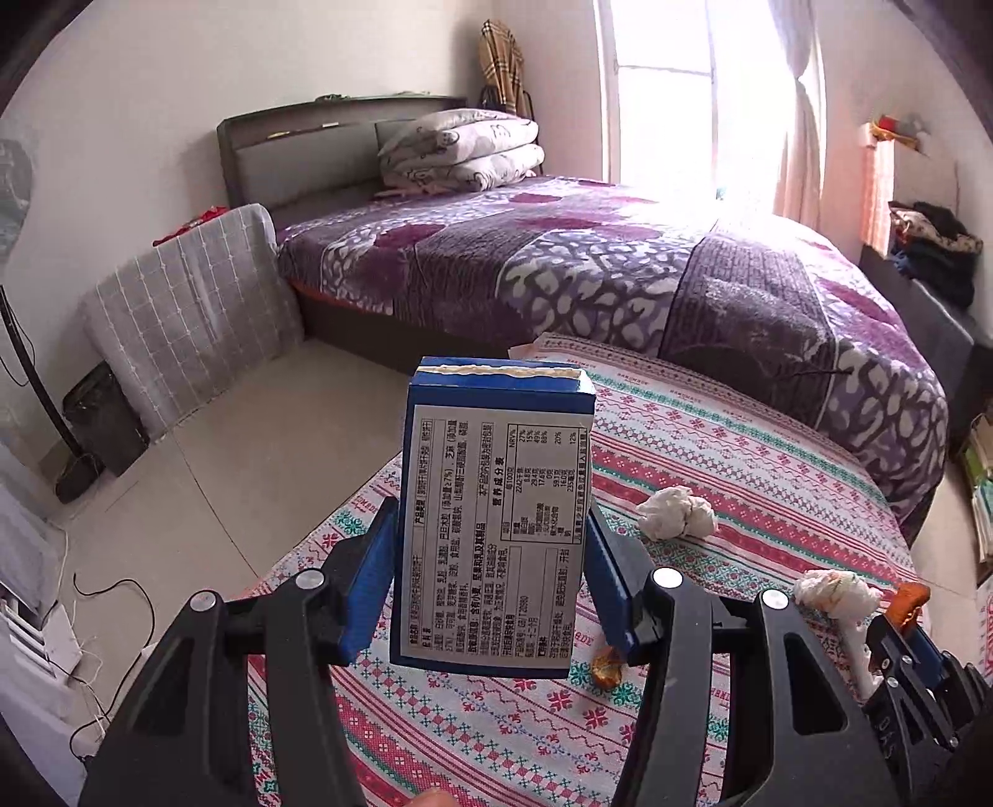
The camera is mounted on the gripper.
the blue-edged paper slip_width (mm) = 52
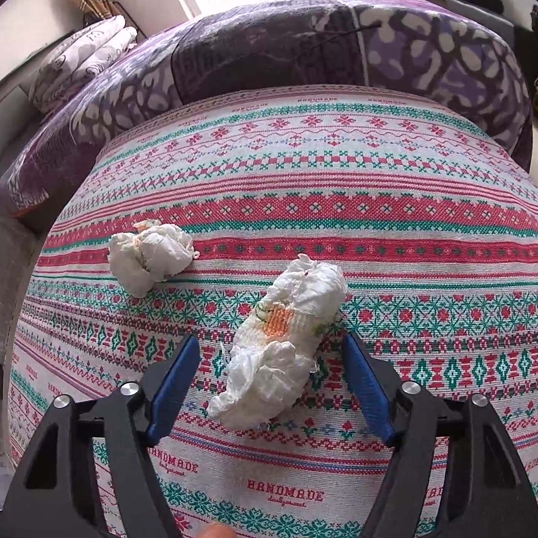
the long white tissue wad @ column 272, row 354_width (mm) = 38
